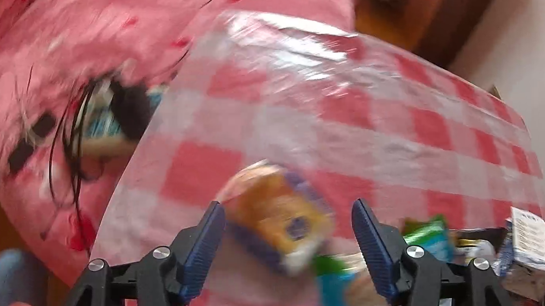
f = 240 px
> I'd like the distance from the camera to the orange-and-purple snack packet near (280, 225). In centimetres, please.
15.4 centimetres
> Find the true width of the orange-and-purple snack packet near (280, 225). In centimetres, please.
8.0 centimetres
